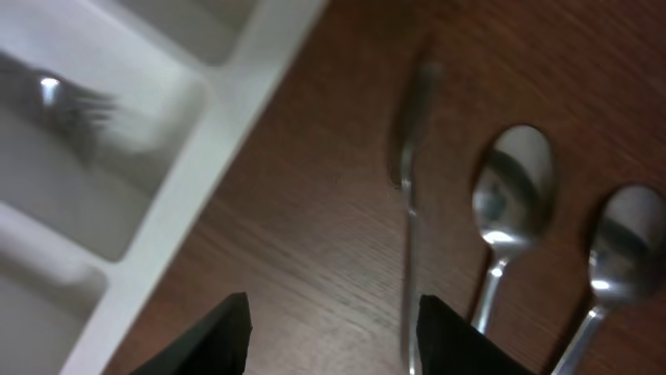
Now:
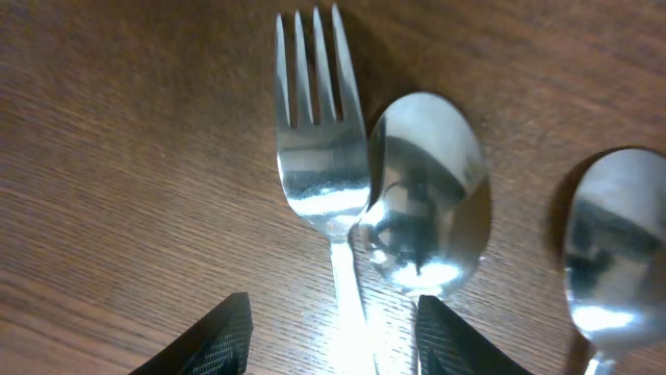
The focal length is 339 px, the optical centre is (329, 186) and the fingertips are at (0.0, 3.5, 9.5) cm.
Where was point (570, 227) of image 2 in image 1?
[599, 225]
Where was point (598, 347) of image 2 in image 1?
[599, 301]
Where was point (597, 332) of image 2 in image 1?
[601, 291]
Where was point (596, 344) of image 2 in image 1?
[599, 298]
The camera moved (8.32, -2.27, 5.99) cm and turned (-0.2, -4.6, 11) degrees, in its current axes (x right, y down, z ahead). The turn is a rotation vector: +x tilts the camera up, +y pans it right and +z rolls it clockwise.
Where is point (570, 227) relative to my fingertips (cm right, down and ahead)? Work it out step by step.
Match in image 1: (599, 225)
Lens distortion: small
Without the rotation = (599, 225) rotated by (0.2, 4.6, -11) degrees = (649, 168)
Parallax in x = 649 - 570 = 79 px
Pixels from centre = 649 - 329 = 320 px
Depth = (focal length × move right - pixels from centre × move ahead) / parallax = (339 × 8.32 - 320 × 5.99) / 79 = (2820.48 - 1916.8) / 79 = 903.68 / 79 = 11.4 cm
Right of the camera = (x - centre x) × depth / focal length = (570 - 329) × 11.4 / 339 = 8.1 cm
Down from the camera = (y - centre y) × depth / focal length = (227 - 186) × 11.4 / 339 = 1.4 cm
From the fingertips = (right, down, depth) - fingertips = (8.1, 1.4, 11.4) - (0.0, 3.5, 9.5) = (8.1, -2.1, 1.9) cm
If I closed now, would that point be between the fingertips? no
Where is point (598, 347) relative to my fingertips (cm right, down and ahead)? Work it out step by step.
Match in image 1: (599, 301)
Lens distortion: small
Without the rotation = (599, 301) rotated by (0.2, 4.6, -11) degrees = (665, 248)
Parallax in y = 248 - 347 = -99 px
Pixels from centre = 248 - 186 = 62 px
Depth = (focal length × move down - pixels from centre × move ahead) / parallax = (339 × (-2.27) - 62 × 5.99) / (-99) = (-769.53 - 371.38) / (-99) = -1140.91 / (-99) = 11.5 cm
Right of the camera = (x - centre x) × depth / focal length = (598 - 329) × 11.5 / 339 = 9.1 cm
Down from the camera = (y - centre y) × depth / focal length = (347 - 186) × 11.5 / 339 = 5.5 cm
From the fingertips = (right, down, depth) - fingertips = (9.1, 5.5, 11.5) - (0.0, 3.5, 9.5) = (9.1, 2.0, 2.0) cm
If I closed now, would that point be between the fingertips? no
